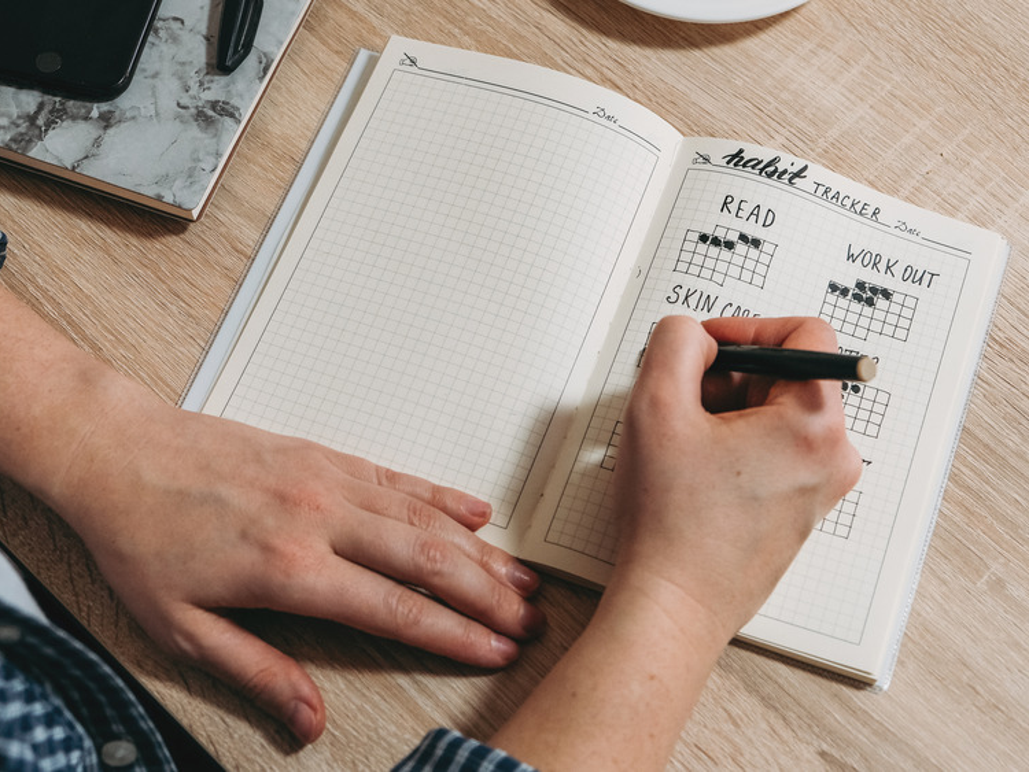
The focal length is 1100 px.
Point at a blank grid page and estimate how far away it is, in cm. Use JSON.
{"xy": [447, 283], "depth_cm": 44.5}
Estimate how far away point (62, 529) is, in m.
0.410
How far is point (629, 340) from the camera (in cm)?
43.8
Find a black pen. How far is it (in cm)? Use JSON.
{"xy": [793, 364], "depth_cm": 38.2}
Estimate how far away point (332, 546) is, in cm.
39.8
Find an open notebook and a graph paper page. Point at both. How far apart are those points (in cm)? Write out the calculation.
Open notebook: pixel (564, 296), depth ≈ 44.1 cm
Graph paper page: pixel (871, 311), depth ≈ 44.3 cm
Gap in the image plane ≈ 12.4 cm
Depth gap = 44.3 − 44.1 = 0.2 cm
Distance = √(gap in the image plane² + depth gap²) = √(12.4² + 0.2²) = 12.4 cm
